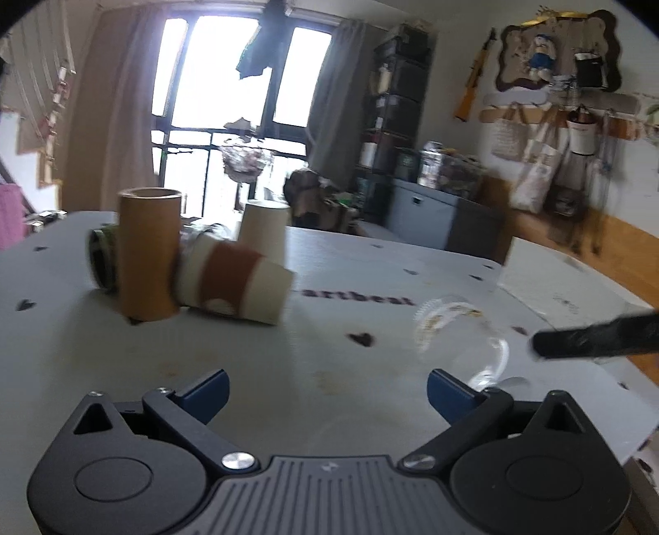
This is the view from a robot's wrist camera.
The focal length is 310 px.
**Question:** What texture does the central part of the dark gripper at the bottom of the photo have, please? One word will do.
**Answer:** Ridged

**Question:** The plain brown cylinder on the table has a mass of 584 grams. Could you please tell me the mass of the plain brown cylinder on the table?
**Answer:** 584 grams

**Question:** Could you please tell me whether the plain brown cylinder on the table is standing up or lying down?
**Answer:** The plain brown cylinder is standing upright.

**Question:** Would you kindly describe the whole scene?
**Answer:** A dark gripper with blue tips faces a pale table holding a brown cylinder, some cup-like items and a clear round object. Behind it is a bright room with a large curtained window, a stack of dark boxes and a grey chest. Bags hang from a wooden rail on the right-hand wall, and part of a staircase shows on the left.

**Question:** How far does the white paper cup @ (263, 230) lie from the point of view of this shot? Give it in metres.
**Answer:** Roughly 0.32 metres from the viewpoint.

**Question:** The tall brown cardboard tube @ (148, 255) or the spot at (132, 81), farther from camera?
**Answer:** The spot at (132, 81).

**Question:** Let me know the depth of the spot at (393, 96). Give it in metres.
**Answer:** It's 1.67 metres away.

